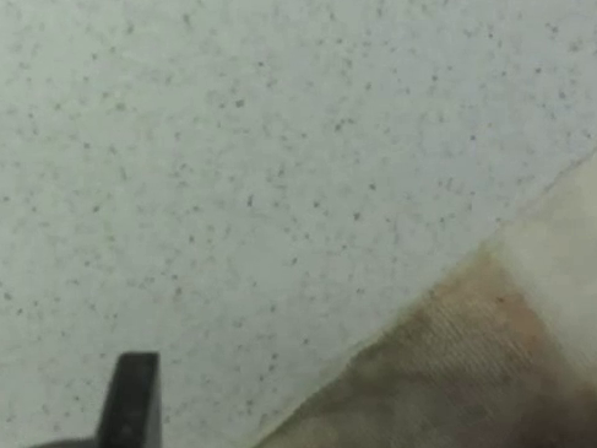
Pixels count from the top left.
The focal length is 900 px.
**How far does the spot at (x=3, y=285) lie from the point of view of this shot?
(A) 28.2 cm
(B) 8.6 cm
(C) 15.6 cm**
(A) 28.2 cm

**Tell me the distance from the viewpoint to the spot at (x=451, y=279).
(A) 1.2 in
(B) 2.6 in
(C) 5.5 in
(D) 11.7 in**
(D) 11.7 in

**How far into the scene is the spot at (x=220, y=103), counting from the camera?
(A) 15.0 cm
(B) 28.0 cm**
(B) 28.0 cm

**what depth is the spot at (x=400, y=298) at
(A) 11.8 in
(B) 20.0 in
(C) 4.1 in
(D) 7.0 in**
(A) 11.8 in

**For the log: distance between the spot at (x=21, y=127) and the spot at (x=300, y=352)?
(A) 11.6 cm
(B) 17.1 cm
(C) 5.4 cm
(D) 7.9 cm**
(A) 11.6 cm

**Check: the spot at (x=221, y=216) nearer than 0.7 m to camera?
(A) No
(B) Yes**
(B) Yes

